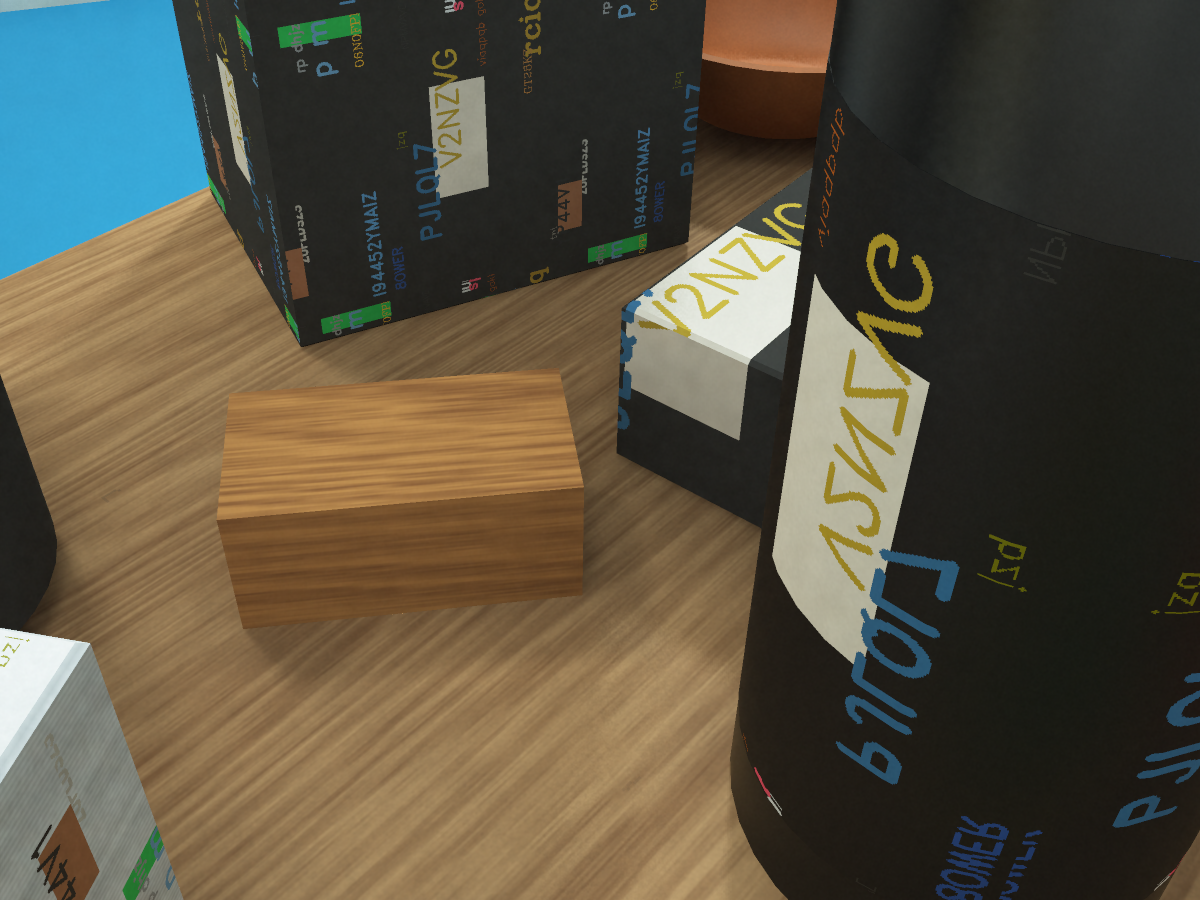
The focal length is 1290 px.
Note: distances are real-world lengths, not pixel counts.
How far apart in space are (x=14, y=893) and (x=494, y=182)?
18.9cm

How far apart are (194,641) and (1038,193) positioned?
0.158 metres

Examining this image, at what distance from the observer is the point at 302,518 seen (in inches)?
7.83

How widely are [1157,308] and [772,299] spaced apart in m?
0.128

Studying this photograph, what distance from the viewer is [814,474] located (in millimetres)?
137

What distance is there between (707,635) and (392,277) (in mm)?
107

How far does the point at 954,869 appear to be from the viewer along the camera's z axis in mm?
152

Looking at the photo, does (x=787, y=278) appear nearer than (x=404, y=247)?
Yes

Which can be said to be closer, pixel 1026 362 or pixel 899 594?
pixel 1026 362

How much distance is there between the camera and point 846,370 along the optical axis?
0.411 feet

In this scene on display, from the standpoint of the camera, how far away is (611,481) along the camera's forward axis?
24.2 centimetres

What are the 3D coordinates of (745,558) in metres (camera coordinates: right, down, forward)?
(0.026, 0.019, 0.227)

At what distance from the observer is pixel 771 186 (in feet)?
1.070

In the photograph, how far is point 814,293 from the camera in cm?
12.9

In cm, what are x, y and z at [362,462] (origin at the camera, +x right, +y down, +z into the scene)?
(-3.8, 0.2, 20.7)

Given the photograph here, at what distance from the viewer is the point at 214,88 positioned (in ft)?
0.890

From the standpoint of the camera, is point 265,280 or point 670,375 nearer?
point 670,375
